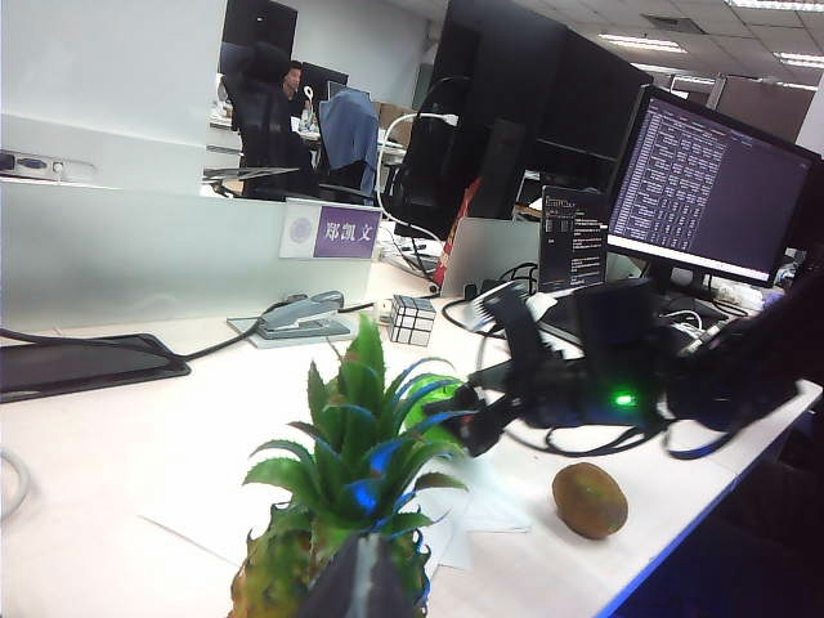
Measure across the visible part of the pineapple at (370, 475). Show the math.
Actual size ≈ 9.6 cm
Edge pixels: (260, 462), (463, 487)
Apparent size = √((463 − 260)² + (487 − 462)²) = 205 px
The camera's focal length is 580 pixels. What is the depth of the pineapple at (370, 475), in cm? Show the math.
Distance = focal length × actual size / apparent size = 580 × 9.6 / 205 = 27.2 cm
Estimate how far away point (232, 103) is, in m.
2.41
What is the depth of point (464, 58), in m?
1.19
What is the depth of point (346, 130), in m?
3.53
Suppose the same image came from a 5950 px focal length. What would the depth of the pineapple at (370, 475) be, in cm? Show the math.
Distance = focal length × actual size / apparent size = 5950 × 9.6 / 205 = 278.6 cm
